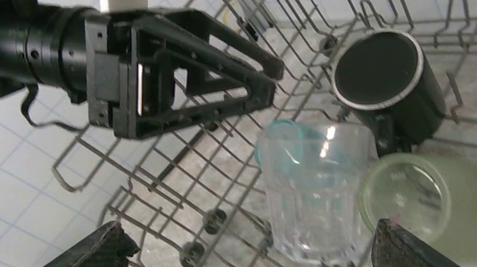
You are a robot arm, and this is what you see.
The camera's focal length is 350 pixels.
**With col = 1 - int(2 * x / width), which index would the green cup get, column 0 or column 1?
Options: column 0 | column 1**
column 0

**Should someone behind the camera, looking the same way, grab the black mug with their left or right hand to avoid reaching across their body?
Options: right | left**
right

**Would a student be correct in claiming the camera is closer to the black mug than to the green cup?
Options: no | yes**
no

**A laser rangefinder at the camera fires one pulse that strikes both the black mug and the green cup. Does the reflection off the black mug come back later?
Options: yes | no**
yes

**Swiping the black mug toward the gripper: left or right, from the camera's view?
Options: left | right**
left

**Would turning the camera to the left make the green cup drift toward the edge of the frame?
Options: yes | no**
yes

